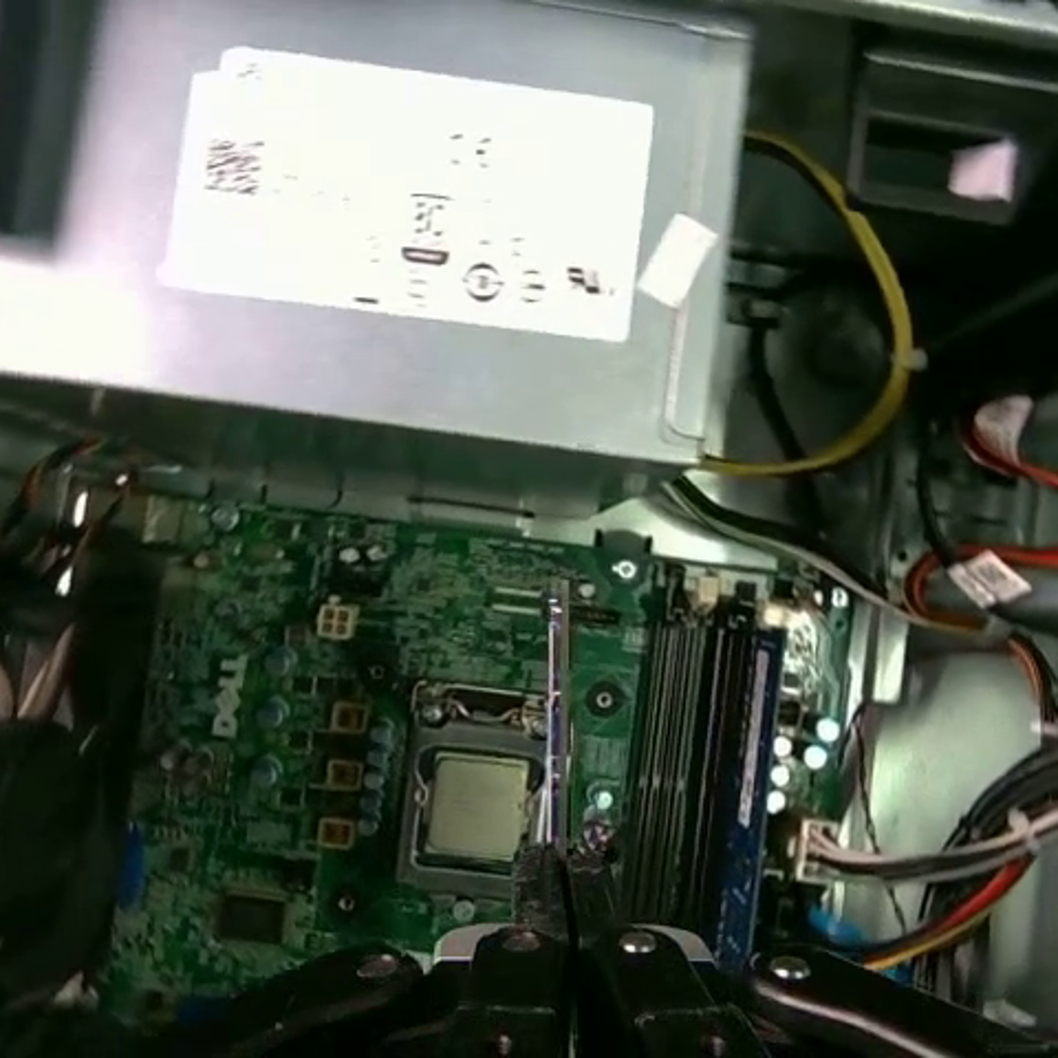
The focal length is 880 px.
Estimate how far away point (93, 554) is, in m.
0.240
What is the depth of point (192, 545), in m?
0.285
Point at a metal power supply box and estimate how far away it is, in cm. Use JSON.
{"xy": [426, 230], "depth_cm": 14.8}
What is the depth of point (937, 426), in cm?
28.8
